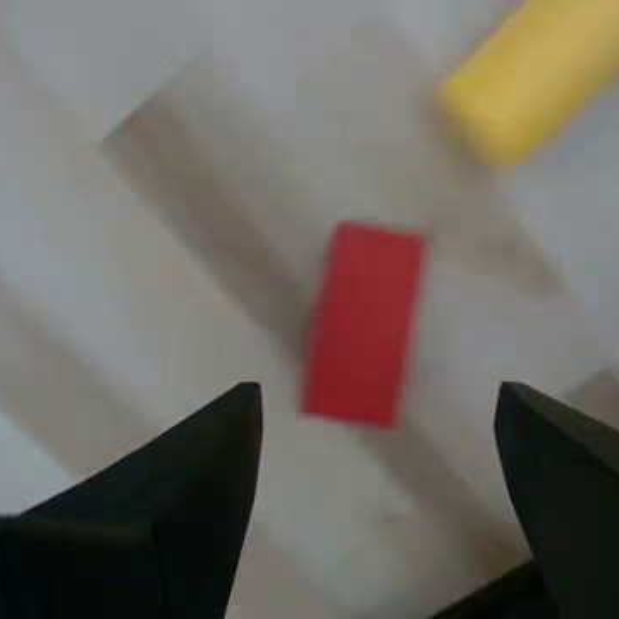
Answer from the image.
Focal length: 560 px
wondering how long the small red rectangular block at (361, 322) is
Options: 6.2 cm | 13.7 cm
6.2 cm
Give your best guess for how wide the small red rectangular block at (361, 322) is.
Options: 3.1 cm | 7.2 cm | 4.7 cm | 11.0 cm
3.1 cm
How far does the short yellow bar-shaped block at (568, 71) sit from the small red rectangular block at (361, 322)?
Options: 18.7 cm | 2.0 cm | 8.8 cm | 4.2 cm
8.8 cm
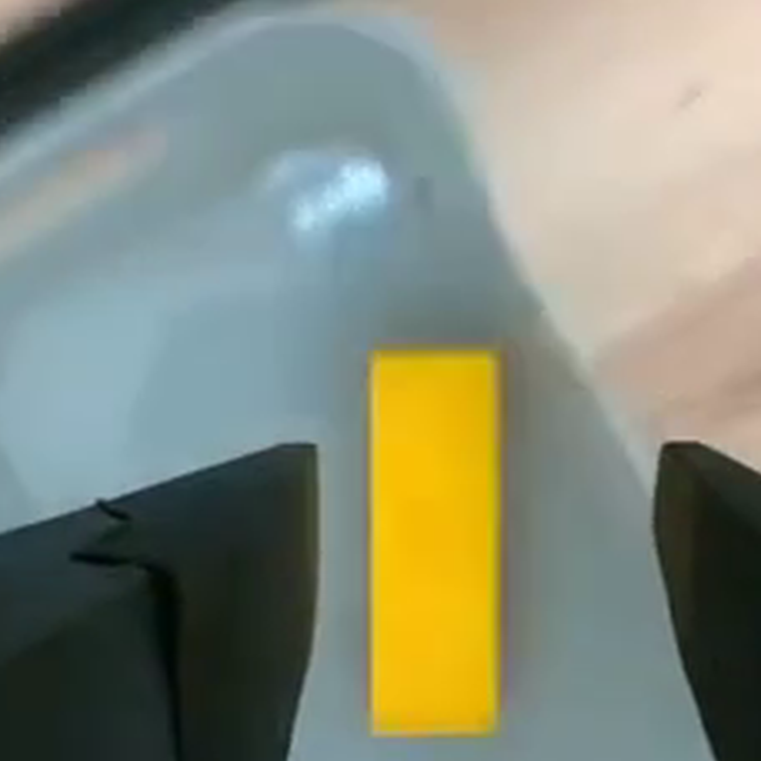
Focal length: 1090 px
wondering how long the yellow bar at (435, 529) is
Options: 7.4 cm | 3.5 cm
7.4 cm
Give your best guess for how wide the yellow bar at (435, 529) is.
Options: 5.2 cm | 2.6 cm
2.6 cm
